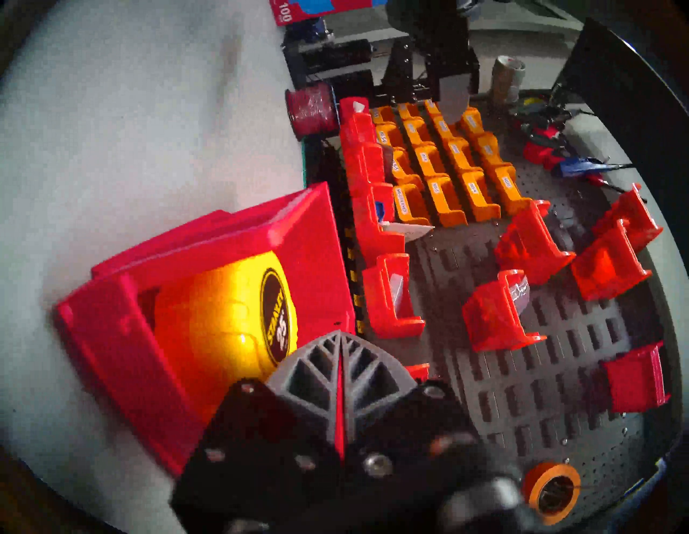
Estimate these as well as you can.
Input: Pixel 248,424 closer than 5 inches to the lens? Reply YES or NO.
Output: YES
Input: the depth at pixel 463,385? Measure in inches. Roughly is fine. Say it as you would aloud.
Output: seventeen inches
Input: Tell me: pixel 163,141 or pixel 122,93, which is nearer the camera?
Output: pixel 122,93
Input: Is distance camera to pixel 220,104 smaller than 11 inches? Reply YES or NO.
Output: YES
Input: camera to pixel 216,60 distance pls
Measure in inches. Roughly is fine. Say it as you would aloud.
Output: eight inches
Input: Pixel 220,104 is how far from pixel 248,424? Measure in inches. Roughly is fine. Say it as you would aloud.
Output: nine inches
